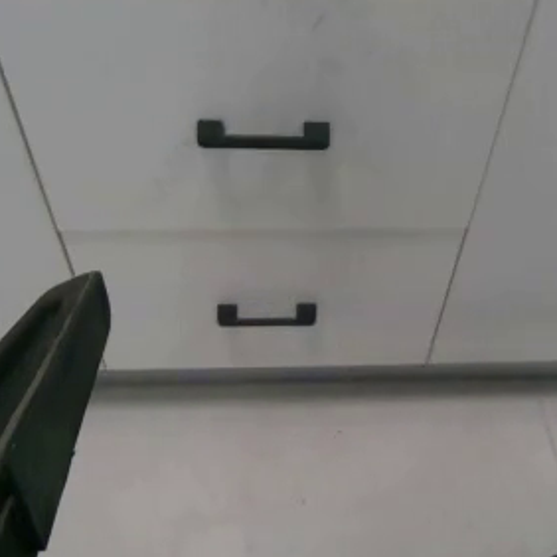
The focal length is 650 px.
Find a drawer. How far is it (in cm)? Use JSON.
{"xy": [135, 58], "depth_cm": 44.2}
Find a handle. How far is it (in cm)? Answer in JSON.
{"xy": [210, 133], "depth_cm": 47.1}
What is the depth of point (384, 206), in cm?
55.5
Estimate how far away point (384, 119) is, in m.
0.488
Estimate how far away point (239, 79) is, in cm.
45.8
